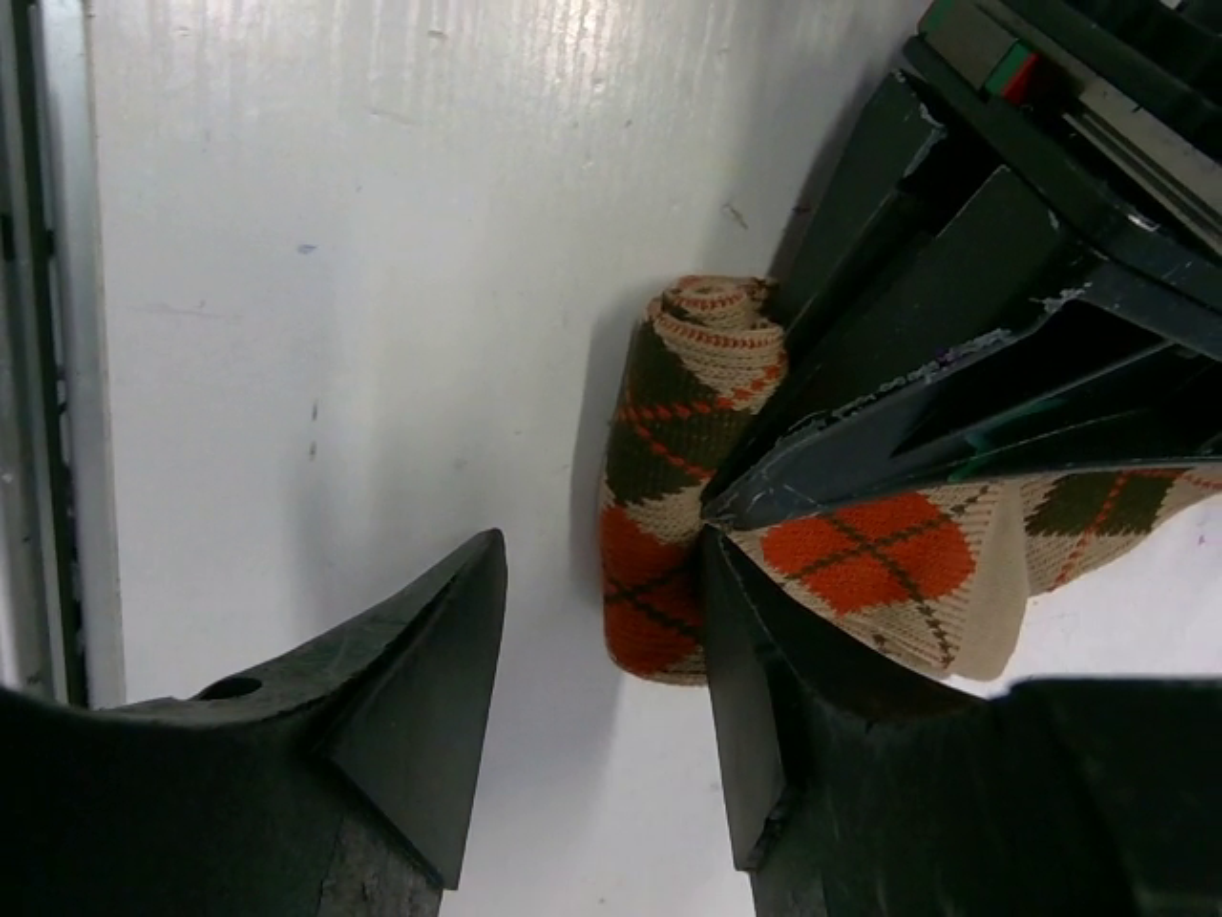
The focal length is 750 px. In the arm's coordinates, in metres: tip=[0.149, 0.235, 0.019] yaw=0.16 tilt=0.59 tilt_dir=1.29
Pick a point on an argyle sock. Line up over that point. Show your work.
Argyle sock: pixel (707, 358)
Going straight down, the gripper lands at: (599, 547)
Offset right in the image ≈ 0.017 m
Offset up in the image ≈ 0.040 m
Image right, in the arm's axes = (cos(yaw), sin(yaw)) = (cos(0.16), sin(0.16)) = (0.987, 0.159)
Image up, in the arm's axes = (-sin(yaw), cos(yaw)) = (-0.159, 0.987)
Move = offset right × image right + offset up × image up = 0.017 × (0.987, 0.159) + 0.040 × (-0.159, 0.987) = (0.010, 0.042) m
Target = tip + move = (0.149, 0.235) + (0.010, 0.042) = (0.159, 0.277) m
Length of the move = √(0.010² + 0.042²) = 0.043 m
Lined up before moving (within 0.02 m)? 0.043 ≥ 0.02, so no
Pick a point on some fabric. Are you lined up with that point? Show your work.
Fabric: pixel (927, 574)
Going straight down, the gripper lands at: (599, 547)
Offset right in the image ≈ 0.075 m
Offset up in the image ≈ -0.015 m
Image right, in the arm's axes = (cos(yaw), sin(yaw)) = (cos(0.16), sin(0.16)) = (0.987, 0.159)
Image up, in the arm's axes = (-sin(yaw), cos(yaw)) = (-0.159, 0.987)
Move = offset right × image right + offset up × image up = 0.075 × (0.987, 0.159) + (-0.015) × (-0.159, 0.987) = (0.076, -0.003) m
Target = tip + move = (0.149, 0.235) + (0.076, -0.003) = (0.225, 0.232) m
Length of the move = √(0.076² + (-0.003)²) = 0.076 m
Lined up (within 0.02 m)? 0.076 ≥ 0.02, so no
